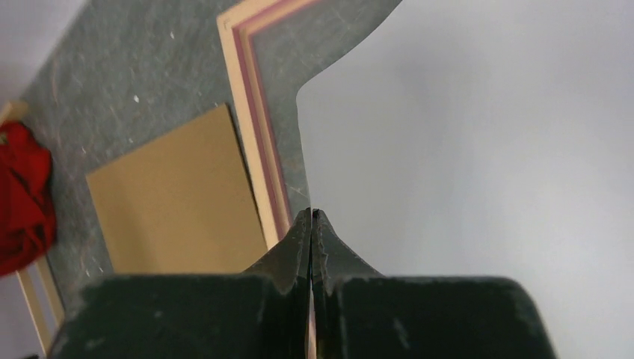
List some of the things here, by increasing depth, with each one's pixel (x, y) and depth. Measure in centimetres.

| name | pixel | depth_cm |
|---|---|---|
| wooden frame | [237, 26] | 27.8 |
| brown cardboard sheet | [182, 201] | 37.6 |
| red cloth | [28, 224] | 53.1 |
| wooden frame | [37, 285] | 57.4 |

